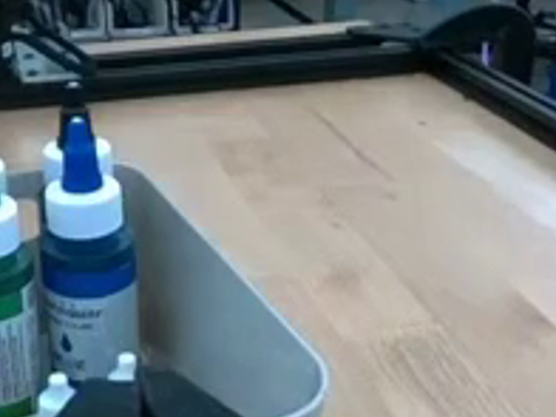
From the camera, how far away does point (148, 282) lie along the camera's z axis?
374 mm

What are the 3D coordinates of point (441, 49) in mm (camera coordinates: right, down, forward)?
(123, -127, 798)

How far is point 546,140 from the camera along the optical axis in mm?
663

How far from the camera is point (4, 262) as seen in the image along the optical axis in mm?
304

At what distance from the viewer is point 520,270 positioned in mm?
496

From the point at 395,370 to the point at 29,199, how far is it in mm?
170

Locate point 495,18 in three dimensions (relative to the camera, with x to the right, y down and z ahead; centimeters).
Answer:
(16.4, -15.1, 80.4)

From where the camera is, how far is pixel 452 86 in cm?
76.6

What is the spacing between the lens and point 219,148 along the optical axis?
63.7 centimetres

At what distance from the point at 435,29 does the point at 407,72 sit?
0.128 feet

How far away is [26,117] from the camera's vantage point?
2.262ft

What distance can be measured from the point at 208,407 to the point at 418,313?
37.0 centimetres

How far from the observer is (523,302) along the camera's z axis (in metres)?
0.467

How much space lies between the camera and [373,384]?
15.67 inches

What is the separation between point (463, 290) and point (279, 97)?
307mm

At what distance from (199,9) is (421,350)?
1994mm

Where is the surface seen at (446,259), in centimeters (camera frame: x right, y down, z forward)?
(8.1, 2.7, 50.3)
